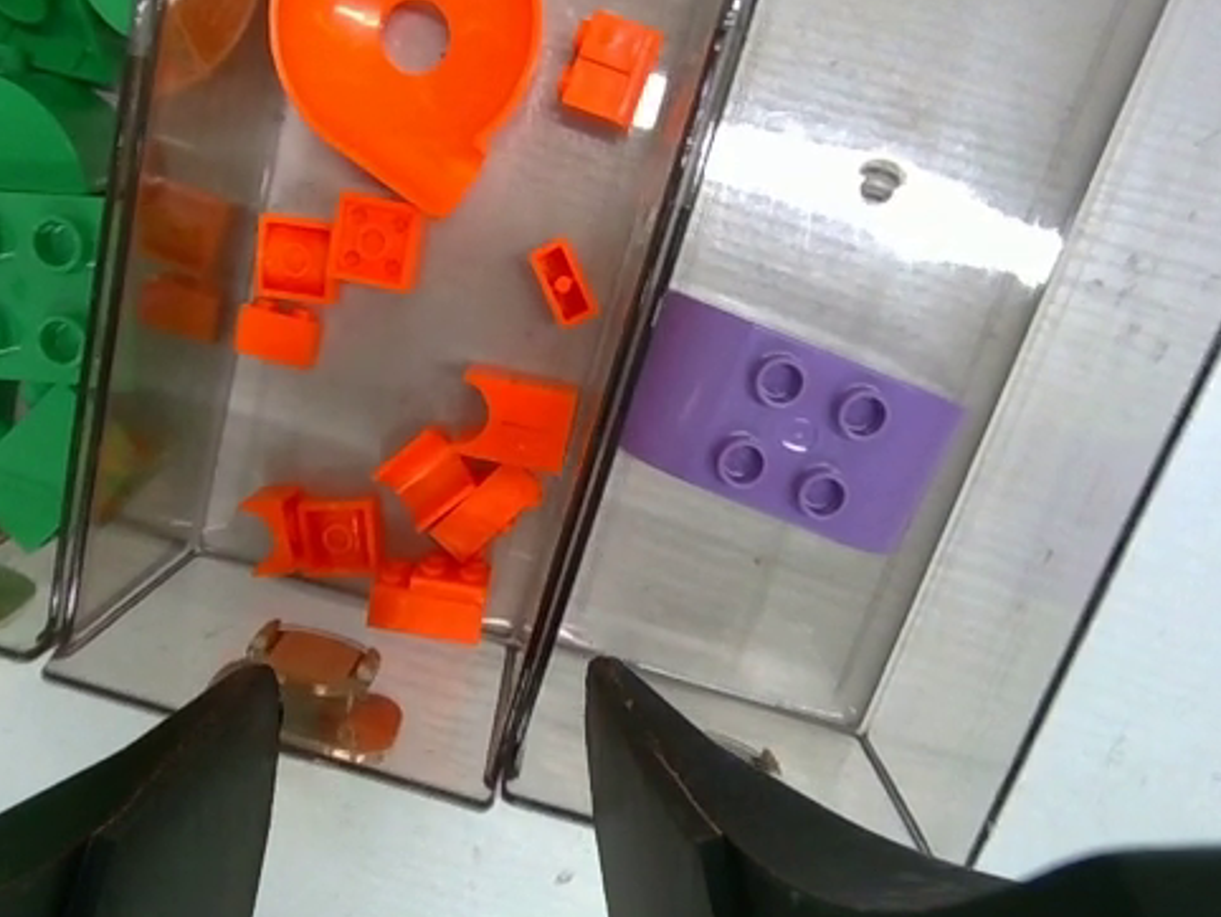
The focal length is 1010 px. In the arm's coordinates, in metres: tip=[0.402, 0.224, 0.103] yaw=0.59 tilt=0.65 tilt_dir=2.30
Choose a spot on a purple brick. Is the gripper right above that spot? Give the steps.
Purple brick: at (751, 414)
Going straight down, the gripper lands at: (472, 583)
Gap right in the image ≈ 0.054 m
Gap up in the image ≈ 0.035 m
Image right, in the arm's axes = (cos(yaw), sin(yaw)) = (cos(0.59), sin(0.59)) = (0.831, 0.556)
Image up, in the arm's axes = (-sin(yaw), cos(yaw)) = (-0.556, 0.831)
Move = gap right × image right + gap up × image up = 0.054 × (0.831, 0.556) + 0.035 × (-0.556, 0.831) = (0.025, 0.059) m
Target = tip + move = (0.402, 0.224) + (0.025, 0.059) = (0.427, 0.283) m
Length of the move = √(0.025² + 0.059²) = 0.064 m
Lined up (within 0.02 m)? 0.064 ≥ 0.02, so no
